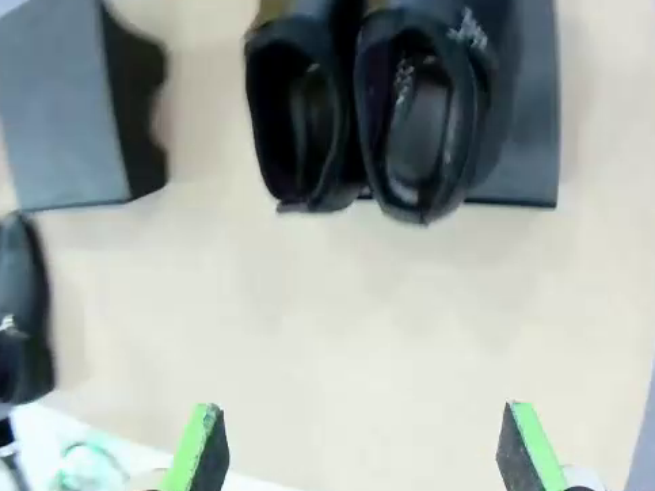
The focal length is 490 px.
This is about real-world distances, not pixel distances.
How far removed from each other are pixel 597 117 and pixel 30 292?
700 mm

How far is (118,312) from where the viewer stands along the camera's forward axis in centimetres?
57.5

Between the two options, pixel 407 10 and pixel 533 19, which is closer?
pixel 407 10

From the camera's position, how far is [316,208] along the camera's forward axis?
31.2 cm

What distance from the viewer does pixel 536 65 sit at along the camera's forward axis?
11.95 inches

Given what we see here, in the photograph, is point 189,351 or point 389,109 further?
point 189,351

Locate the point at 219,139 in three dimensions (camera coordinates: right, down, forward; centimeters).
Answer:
(-11.3, -11.2, 49.6)

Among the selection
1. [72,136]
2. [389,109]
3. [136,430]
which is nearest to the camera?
[389,109]

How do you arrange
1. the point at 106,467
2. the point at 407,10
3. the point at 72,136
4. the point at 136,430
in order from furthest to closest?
the point at 106,467 > the point at 136,430 > the point at 72,136 > the point at 407,10

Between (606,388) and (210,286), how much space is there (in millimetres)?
409

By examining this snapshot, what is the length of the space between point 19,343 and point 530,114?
0.66 metres

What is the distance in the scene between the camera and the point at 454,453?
433 mm

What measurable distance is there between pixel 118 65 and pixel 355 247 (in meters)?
0.30

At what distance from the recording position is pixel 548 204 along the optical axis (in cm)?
33.2

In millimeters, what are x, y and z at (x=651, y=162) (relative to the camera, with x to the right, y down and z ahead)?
(277, -77, 354)

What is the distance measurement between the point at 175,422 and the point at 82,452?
1.509 ft

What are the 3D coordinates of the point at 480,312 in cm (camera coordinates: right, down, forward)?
(13.5, 5.8, 41.7)

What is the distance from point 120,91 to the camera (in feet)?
1.47

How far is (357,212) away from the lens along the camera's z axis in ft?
1.48

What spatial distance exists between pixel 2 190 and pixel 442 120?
27.54 inches

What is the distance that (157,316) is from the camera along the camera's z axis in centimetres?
54.9

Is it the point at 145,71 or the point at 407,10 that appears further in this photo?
the point at 145,71

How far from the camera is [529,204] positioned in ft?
1.11
